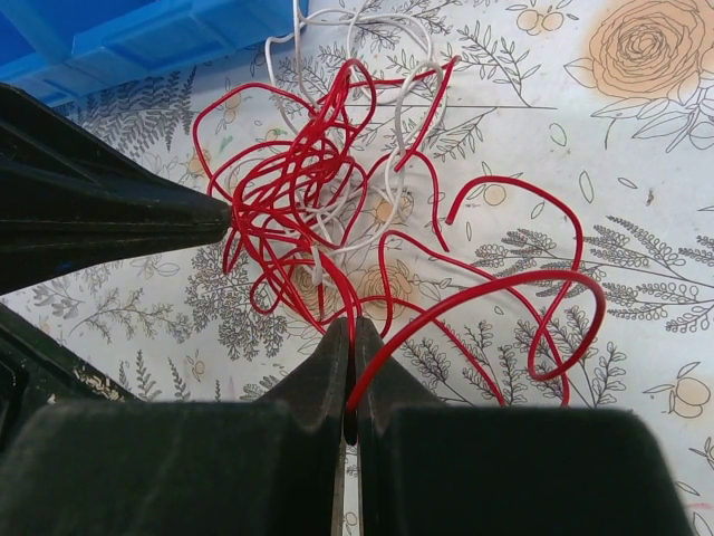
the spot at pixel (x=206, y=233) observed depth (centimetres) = 14
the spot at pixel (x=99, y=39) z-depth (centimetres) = 24
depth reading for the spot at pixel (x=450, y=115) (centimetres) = 20
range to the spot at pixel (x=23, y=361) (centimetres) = 36
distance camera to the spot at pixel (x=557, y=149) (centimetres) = 18
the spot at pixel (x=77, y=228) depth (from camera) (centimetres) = 11
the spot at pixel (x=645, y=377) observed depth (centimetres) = 15
